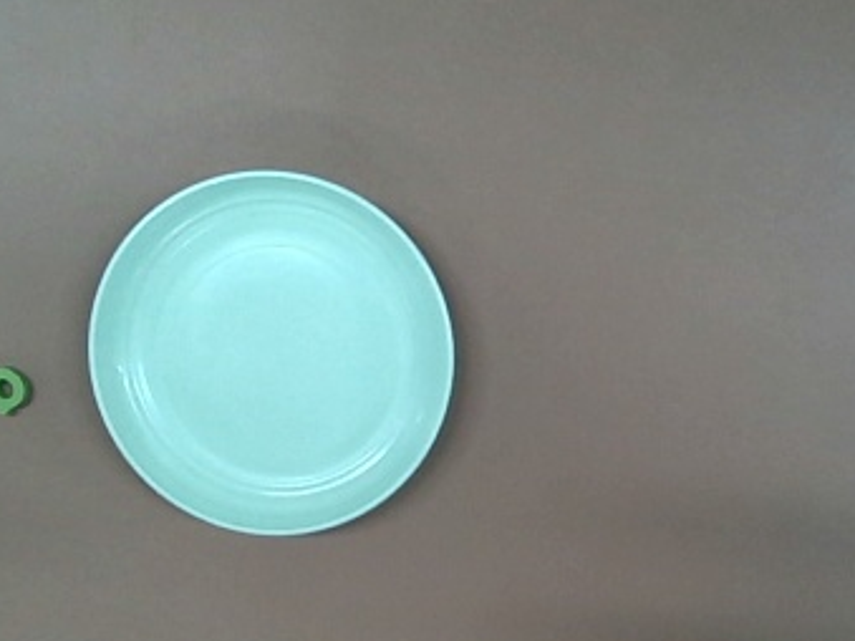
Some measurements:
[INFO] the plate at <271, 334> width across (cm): 19.8
